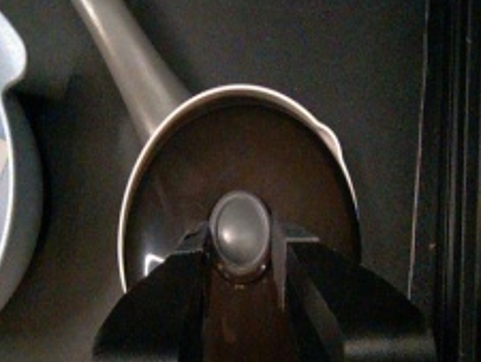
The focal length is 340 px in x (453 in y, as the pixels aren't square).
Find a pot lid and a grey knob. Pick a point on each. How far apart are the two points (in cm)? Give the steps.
Pot lid: pixel (180, 181), depth ≈ 14.7 cm
Grey knob: pixel (240, 232), depth ≈ 13.0 cm
Offset in the image plane ≈ 3.0 cm
Depth offset = 14.7 - 13.0 = 1.7 cm
Total distance = sqrt(offset in the image plane^2 + depth offset^2) = sqrt(3.0^2 + 1.7^2) = 3.4 cm
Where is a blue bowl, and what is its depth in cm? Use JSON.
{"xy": [24, 174], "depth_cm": 17.9}
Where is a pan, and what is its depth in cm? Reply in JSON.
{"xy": [110, 35], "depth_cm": 18.8}
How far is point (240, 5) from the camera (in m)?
0.22
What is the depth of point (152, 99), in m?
0.18
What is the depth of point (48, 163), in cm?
22.3
